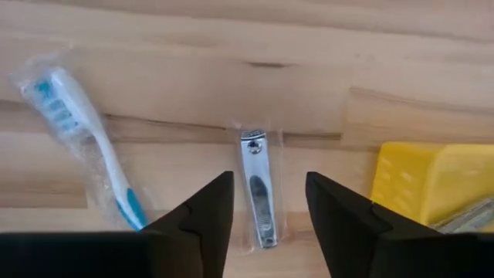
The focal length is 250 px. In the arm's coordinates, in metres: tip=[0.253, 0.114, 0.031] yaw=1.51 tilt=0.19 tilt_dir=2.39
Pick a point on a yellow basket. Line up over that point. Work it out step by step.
Yellow basket: pixel (428, 185)
Spot straight below the gripper: (260, 164)
Error right in the picture: about 0.061 m
Error up in the picture: about 0.003 m
Picture right, in the arm's axes = (cos(yaw), sin(yaw)) = (cos(1.51), sin(1.51)) = (0.061, 0.998)
Picture up, in the arm's axes = (-sin(yaw), cos(yaw)) = (-0.998, 0.061)
Move = error right * picture right + error up * picture up = 0.061 * (0.061, 0.998) + 0.003 * (-0.998, 0.061) = (0.001, 0.061) m
Goal = tip + move = (0.253, 0.114) + (0.001, 0.061) = (0.254, 0.175) m
Distance to move = sqrt(0.001^2 + 0.061^2) = 0.061 m
Already lined up (within 0.02 m)? 0.061 >= 0.02, so no
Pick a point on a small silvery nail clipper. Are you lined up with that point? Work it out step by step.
Small silvery nail clipper: pixel (256, 188)
Spot straight below the gripper: (260, 164)
Error right in the picture: about -0.001 m
Error up in the picture: about -0.015 m
Picture right, in the arm's axes = (cos(yaw), sin(yaw)) = (cos(1.51), sin(1.51)) = (0.061, 0.998)
Picture up, in the arm's axes = (-sin(yaw), cos(yaw)) = (-0.998, 0.061)
Move = error right * picture right + error up * picture up = -0.001 * (0.061, 0.998) + (-0.015) * (-0.998, 0.061) = (0.015, -0.002) m
Goal = tip + move = (0.253, 0.114) + (0.015, -0.002) = (0.268, 0.112) m
Distance to move = sqrt(0.015^2 + (-0.002)^2) = 0.015 m
Lined up (within 0.02 m)? 0.015 < 0.02, so yes
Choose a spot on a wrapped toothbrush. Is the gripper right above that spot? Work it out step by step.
Wrapped toothbrush: pixel (91, 147)
Spot straight below the gripper: (260, 164)
Error right in the picture: about -0.094 m
Error up in the picture: about 0.010 m
Picture right, in the arm's axes = (cos(yaw), sin(yaw)) = (cos(1.51), sin(1.51)) = (0.061, 0.998)
Picture up, in the arm's axes = (-sin(yaw), cos(yaw)) = (-0.998, 0.061)
Move = error right * picture right + error up * picture up = -0.094 * (0.061, 0.998) + 0.010 * (-0.998, 0.061) = (-0.016, -0.093) m
Goal = tip + move = (0.253, 0.114) + (-0.016, -0.093) = (0.237, 0.021) m
Distance to move = sqrt((-0.016)^2 + (-0.093)^2) = 0.094 m
Lined up (within 0.02 m)? 0.094 >= 0.02, so no
